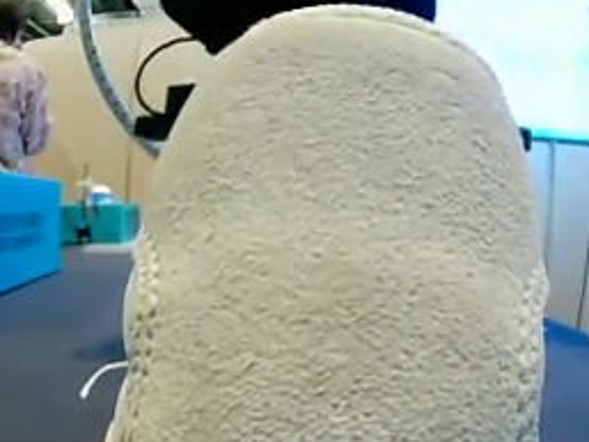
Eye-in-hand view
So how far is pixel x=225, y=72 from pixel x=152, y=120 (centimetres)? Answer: 11.6 centimetres
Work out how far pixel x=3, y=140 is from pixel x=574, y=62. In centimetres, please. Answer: 182.1 centimetres
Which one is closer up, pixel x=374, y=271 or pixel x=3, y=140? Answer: pixel x=374, y=271
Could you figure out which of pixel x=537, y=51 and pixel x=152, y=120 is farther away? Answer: pixel x=537, y=51
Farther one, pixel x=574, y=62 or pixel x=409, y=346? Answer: pixel x=574, y=62
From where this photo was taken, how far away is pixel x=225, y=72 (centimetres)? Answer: 6.9 centimetres
